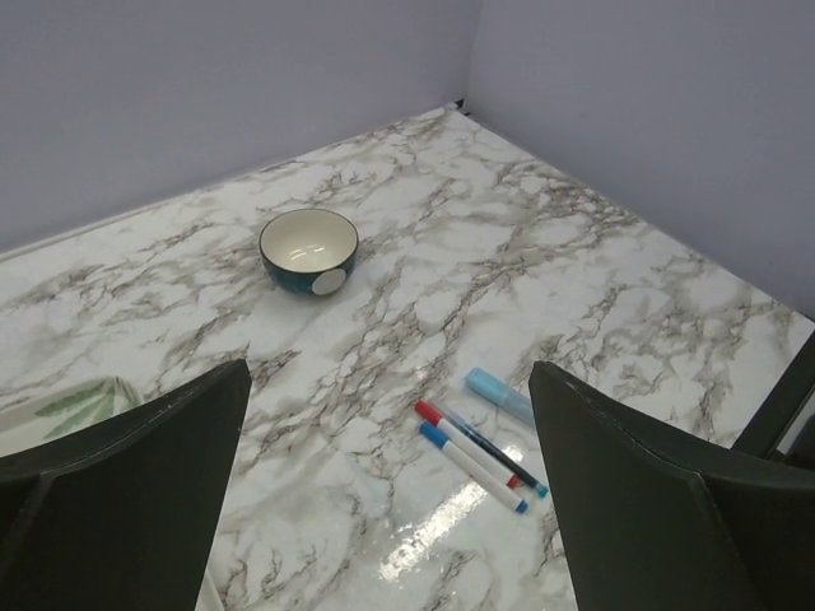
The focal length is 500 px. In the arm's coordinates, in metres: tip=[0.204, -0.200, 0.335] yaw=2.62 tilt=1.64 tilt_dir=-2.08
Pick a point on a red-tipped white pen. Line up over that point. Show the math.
Red-tipped white pen: pixel (425, 410)
Where the gripper would land: below the image
Error right in the image ≈ 0.048 m
Error up in the image ≈ 0.186 m
Image right, in the arm's axes = (cos(yaw), sin(yaw)) = (cos(2.62), sin(2.62)) = (-0.867, 0.498)
Image up, in the arm's axes = (-sin(yaw), cos(yaw)) = (-0.498, -0.867)
Move = error right × image right + error up × image up = 0.048 × (-0.867, 0.498) + 0.186 × (-0.498, -0.867) = (-0.134, -0.137) m
New position = tip + move = (0.204, -0.200) + (-0.134, -0.137) = (0.070, -0.337) m
Distance to move = √((-0.134)² + (-0.137)²) = 0.192 m
Lined up before moving (within 0.02 m)? 0.192 ≥ 0.02, so no
